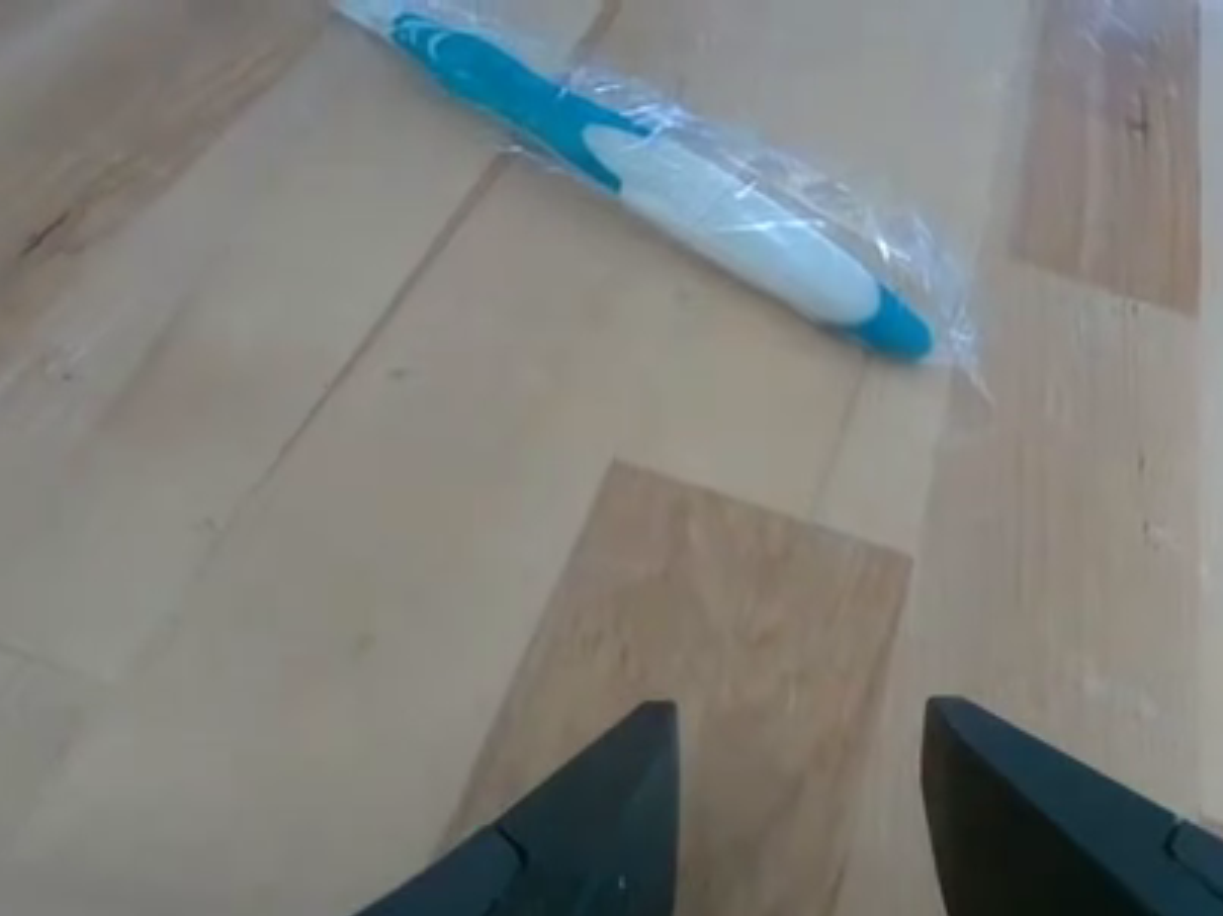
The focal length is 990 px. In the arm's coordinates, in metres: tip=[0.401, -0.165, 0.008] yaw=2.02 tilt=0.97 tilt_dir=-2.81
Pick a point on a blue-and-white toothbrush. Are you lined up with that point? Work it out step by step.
Blue-and-white toothbrush: at (666, 180)
Spot straight below the gripper: (783, 781)
Gap right in the image ≈ -0.020 m
Gap up in the image ≈ 0.105 m
Image right, in the arm's axes = (cos(yaw), sin(yaw)) = (cos(2.02), sin(2.02)) = (-0.434, 0.901)
Image up, in the arm's axes = (-sin(yaw), cos(yaw)) = (-0.901, -0.434)
Move = gap right * image right + gap up * image up = -0.020 * (-0.434, 0.901) + 0.105 * (-0.901, -0.434) = (-0.086, -0.064) m
Goal = tip + move = (0.401, -0.165) + (-0.086, -0.064) = (0.315, -0.229) m
Distance to move = sqrt((-0.086)^2 + (-0.064)^2) = 0.107 m
Lined up (within 0.02 m)? 0.107 >= 0.02, so no
